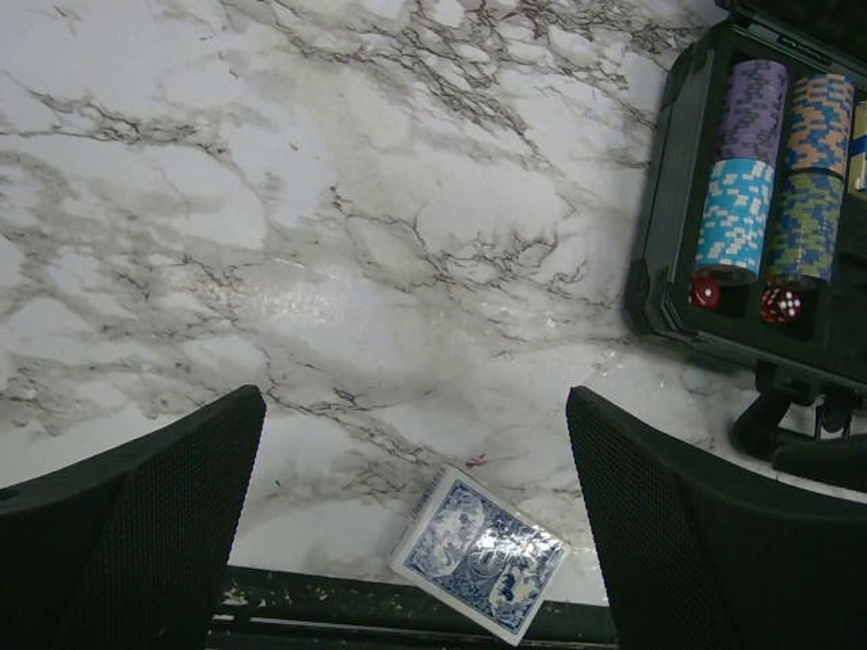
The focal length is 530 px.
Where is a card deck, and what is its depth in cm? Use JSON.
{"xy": [478, 551], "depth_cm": 30.0}
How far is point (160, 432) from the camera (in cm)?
10.8
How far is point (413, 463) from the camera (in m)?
0.314
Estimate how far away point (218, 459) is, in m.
0.119
